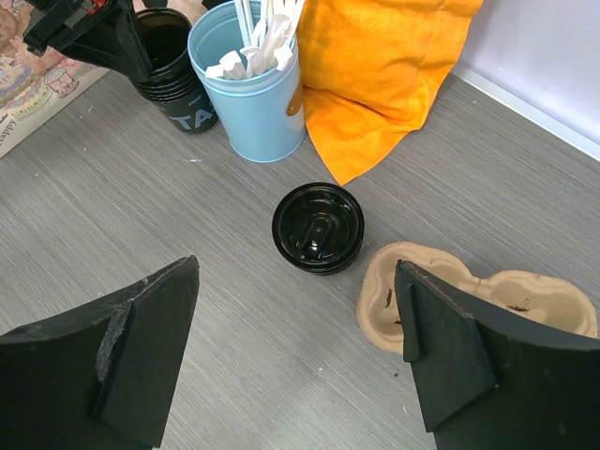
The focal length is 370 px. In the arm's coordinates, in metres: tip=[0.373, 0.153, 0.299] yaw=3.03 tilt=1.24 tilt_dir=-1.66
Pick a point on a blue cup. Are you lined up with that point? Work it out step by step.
Blue cup: pixel (259, 110)
Going straight down, the gripper lands at: (313, 330)
Gap right in the picture ≈ -0.052 m
Gap up in the picture ≈ 0.211 m
Picture right, in the arm's axes = (cos(yaw), sin(yaw)) = (cos(3.03), sin(3.03)) = (-0.994, 0.111)
Picture up, in the arm's axes = (-sin(yaw), cos(yaw)) = (-0.111, -0.994)
Move = gap right * picture right + gap up * picture up = -0.052 * (-0.994, 0.111) + 0.211 * (-0.111, -0.994) = (0.028, -0.216) m
Goal = tip + move = (0.373, 0.153) + (0.028, -0.216) = (0.401, -0.063) m
Distance to move = sqrt(0.028^2 + (-0.216)^2) = 0.218 m
Lined up (within 0.02 m)? 0.218 >= 0.02, so no
